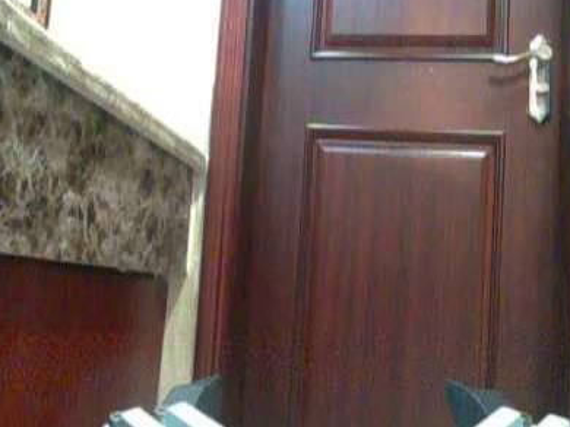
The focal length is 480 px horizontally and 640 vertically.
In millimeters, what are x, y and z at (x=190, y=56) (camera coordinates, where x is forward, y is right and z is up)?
(1090, -211, 267)

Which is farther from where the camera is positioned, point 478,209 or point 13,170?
point 478,209

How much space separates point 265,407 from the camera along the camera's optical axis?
1.06 metres

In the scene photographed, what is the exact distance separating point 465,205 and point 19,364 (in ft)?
2.79

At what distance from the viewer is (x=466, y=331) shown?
3.199 ft

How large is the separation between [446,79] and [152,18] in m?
0.69

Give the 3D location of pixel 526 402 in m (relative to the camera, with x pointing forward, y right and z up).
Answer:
(0.928, 0.501, -0.293)

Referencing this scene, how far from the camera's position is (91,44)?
1.16 meters

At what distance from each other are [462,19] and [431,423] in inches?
26.65

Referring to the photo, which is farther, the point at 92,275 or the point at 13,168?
the point at 92,275

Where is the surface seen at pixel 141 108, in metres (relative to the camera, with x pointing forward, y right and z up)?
(0.771, -0.228, 0.125)

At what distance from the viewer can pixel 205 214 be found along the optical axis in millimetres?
1015

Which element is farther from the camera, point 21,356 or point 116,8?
point 116,8

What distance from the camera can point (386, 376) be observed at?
100.5 centimetres

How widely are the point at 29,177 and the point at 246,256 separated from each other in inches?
20.71

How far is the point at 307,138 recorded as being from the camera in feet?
3.62

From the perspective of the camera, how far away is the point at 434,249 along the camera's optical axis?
1009 mm

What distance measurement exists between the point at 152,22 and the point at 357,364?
2.484 feet

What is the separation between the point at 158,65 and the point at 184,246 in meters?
0.33

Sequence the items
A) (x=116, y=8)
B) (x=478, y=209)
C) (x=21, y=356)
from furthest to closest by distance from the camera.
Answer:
1. (x=116, y=8)
2. (x=478, y=209)
3. (x=21, y=356)

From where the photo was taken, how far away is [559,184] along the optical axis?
0.95 m

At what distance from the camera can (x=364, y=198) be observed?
1058 mm

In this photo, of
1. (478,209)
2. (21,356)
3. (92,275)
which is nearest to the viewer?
(21,356)
